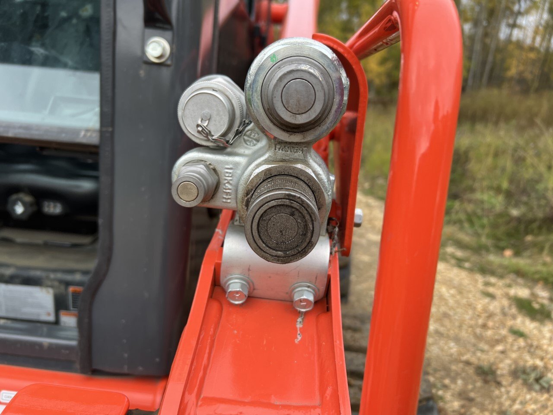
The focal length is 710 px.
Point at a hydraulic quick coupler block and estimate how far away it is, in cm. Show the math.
Location: (266, 146)
Edge pixels: (244, 285), (282, 39)
Apparent size = √((282 − 244)² + (285 − 39)²) = 249 px
Physical size ≈ 17.6 cm
Depth = focal length × physical size / apparent size = 710 × 17.6 / 249 = 50.2 cm
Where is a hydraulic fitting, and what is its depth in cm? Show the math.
Location: (296, 90)
Edge pixels: (292, 142), (300, 37)
Apparent size = √((300 − 292)² + (142 − 37)²) = 105 px
Physical size ≈ 7.1 cm
Depth = focal length × physical size / apparent size = 710 × 7.1 / 105 = 48.0 cm
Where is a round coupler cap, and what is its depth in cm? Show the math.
Location: (282, 220)
Edge pixels: (281, 262), (284, 175)
Apparent size = √((284 − 281)² + (262 − 175)²) = 87 px
Physical size ≈ 6.0 cm
Depth = focal length × physical size / apparent size = 710 × 6.0 / 87 = 49.0 cm
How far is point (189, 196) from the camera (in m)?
0.511
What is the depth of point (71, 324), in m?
0.659
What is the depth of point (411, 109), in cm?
44.7
